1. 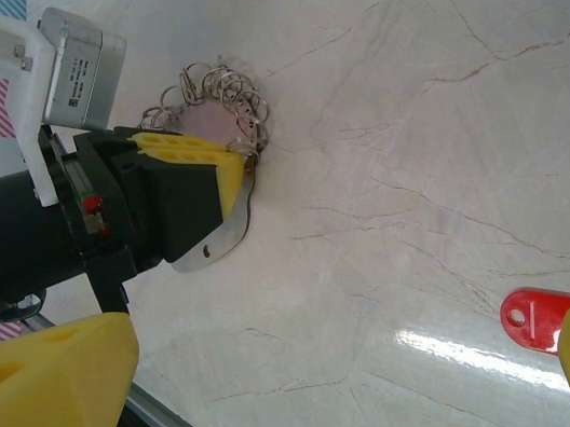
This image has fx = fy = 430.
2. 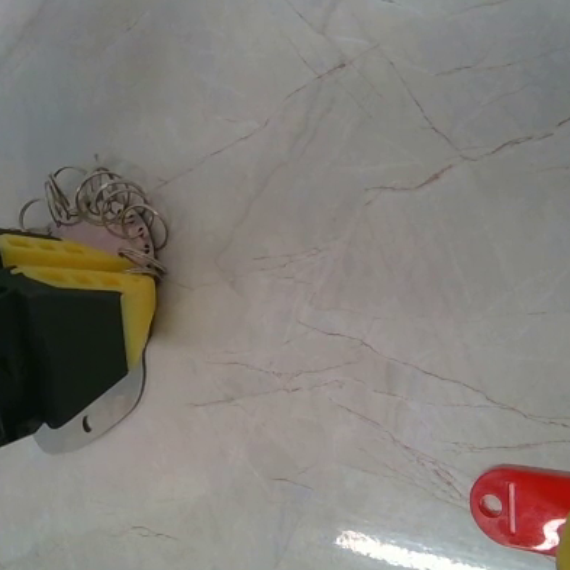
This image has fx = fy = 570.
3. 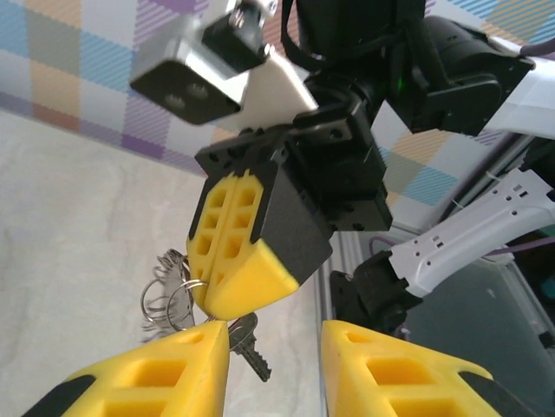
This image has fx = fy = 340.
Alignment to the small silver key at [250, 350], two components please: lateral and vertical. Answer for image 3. 1.2 centimeters left and 6.3 centimeters down.
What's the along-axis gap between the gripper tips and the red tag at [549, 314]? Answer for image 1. 4.8 centimeters.
